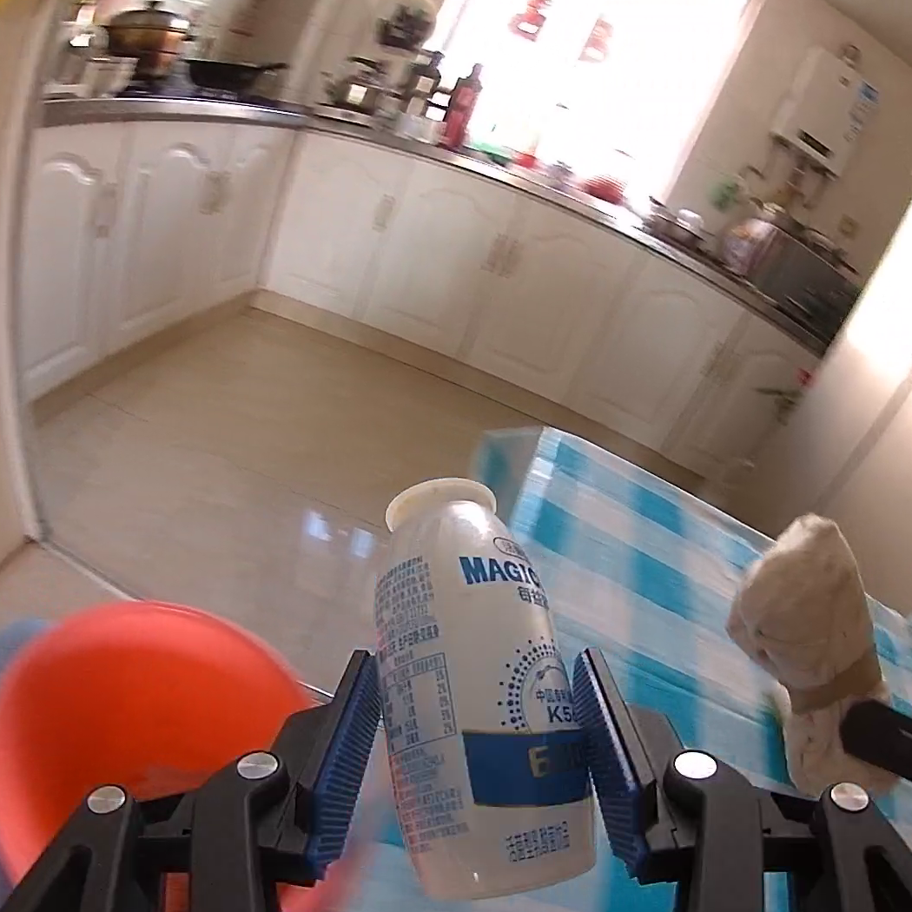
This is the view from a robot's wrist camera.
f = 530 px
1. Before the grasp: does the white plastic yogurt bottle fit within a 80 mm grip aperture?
yep
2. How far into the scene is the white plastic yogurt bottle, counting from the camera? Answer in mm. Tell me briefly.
About 96 mm from the camera.
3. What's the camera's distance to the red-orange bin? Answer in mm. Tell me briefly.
About 304 mm.
